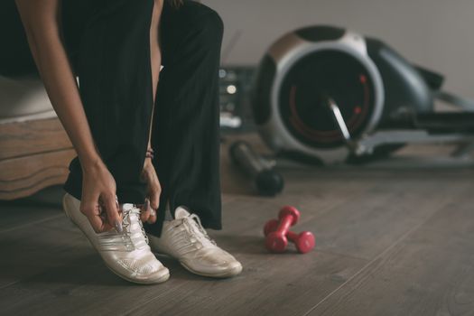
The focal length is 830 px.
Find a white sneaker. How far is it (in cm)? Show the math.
Location: (121, 245)
Opposite edges: (64, 196), (165, 280)
Span in pixels = √((165 - 64)² + (280 - 196)²) = 131 px
Real span ≈ 26.5 cm
Depth = focal length × real span / span in pixels = 830 × 26.5 / 131 = 167.9 cm
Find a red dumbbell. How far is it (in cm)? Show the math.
Location: (296, 238)
Opposite edges: (265, 224), (313, 246)
Span in pixels = √((313 - 265)² + (246 - 224)²) = 53 px
Real span ≈ 11.7 cm
Depth = focal length × real span / span in pixels = 830 × 11.7 / 53 = 183.2 cm
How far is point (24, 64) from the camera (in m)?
1.895
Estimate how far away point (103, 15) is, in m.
1.573
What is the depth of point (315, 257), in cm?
182.2
